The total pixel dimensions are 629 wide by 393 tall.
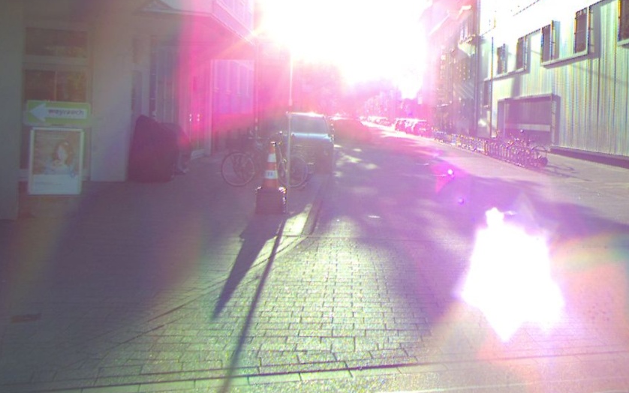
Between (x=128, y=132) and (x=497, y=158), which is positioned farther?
(x=497, y=158)

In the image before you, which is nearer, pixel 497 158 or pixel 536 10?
pixel 497 158

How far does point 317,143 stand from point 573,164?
11407 mm

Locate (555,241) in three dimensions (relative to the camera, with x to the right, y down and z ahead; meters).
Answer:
(3.26, 0.61, 9.88)

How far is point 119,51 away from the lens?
1495 centimetres

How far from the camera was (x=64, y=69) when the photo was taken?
14.9m

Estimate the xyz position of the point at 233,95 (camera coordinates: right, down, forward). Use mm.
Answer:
(-3083, -3792, 29387)

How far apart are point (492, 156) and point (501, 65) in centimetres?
2009

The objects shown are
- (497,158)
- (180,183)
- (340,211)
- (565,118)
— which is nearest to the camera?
(340,211)

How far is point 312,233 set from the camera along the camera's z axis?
10.1 meters

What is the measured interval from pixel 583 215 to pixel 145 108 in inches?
375

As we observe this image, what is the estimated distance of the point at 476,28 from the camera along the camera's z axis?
6014 centimetres

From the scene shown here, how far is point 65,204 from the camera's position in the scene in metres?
10.9

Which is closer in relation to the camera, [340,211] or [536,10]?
[340,211]

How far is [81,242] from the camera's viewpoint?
8.96m

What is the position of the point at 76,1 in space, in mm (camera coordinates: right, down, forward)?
(-3718, -2981, 12140)

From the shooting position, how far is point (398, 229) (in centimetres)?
1071

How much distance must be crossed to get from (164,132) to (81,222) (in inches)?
213

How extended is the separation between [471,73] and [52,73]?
49108 mm

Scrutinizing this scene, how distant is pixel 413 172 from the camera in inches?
887

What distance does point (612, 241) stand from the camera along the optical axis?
396 inches

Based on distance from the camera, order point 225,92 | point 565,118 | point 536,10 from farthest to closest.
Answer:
point 536,10, point 565,118, point 225,92

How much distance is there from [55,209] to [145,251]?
111 inches
